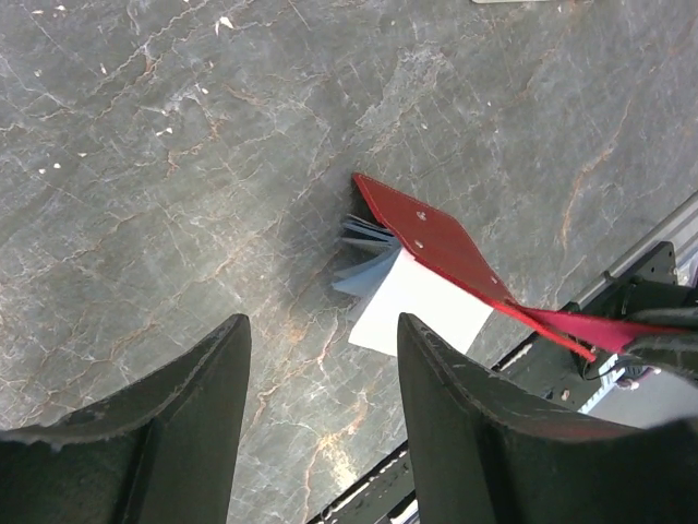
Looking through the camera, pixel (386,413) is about 15 in away.
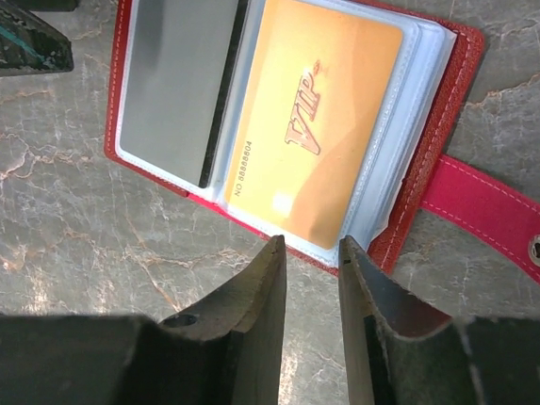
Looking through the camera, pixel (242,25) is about 6 in away.
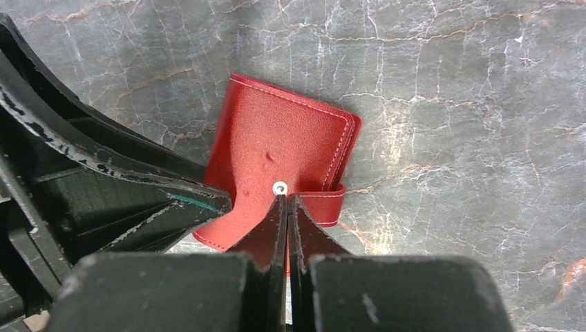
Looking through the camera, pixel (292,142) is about 6 in away.
